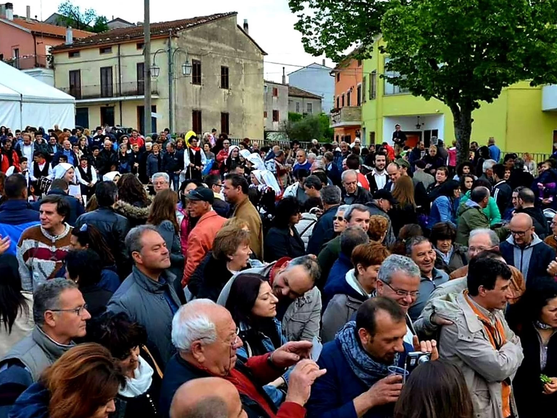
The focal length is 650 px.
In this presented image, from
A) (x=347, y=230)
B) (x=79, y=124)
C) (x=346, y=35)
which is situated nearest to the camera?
(x=347, y=230)

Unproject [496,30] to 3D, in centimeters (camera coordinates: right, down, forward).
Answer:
(508, -415, 1529)

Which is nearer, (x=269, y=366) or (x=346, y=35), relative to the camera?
(x=269, y=366)

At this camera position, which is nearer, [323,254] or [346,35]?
[323,254]

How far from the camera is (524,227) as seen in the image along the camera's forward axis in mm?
5809

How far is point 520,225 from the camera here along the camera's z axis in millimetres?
5812

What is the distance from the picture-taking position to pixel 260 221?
6431mm

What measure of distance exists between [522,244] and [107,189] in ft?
12.4

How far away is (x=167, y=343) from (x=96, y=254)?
2.79 feet

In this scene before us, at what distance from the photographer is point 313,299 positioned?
422 centimetres

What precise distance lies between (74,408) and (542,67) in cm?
1573

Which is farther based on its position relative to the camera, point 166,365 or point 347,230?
point 347,230

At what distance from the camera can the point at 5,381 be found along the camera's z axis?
291cm

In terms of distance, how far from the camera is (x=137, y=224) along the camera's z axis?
618cm

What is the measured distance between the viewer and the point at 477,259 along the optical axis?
3.86 m

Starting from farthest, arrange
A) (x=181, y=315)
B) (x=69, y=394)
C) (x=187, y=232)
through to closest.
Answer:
(x=187, y=232) > (x=181, y=315) > (x=69, y=394)

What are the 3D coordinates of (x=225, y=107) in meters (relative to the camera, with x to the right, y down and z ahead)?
(-3.65, -6.97, 44.67)

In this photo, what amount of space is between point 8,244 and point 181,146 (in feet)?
34.1

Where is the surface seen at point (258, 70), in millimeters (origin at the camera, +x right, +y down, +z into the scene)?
(-1404, -9937, 46698)

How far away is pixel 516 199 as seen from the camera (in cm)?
771

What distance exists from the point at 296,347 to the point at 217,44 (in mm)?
42203

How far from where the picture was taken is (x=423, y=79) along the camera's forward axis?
53.6 ft

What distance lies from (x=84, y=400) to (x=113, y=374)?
6.1 inches
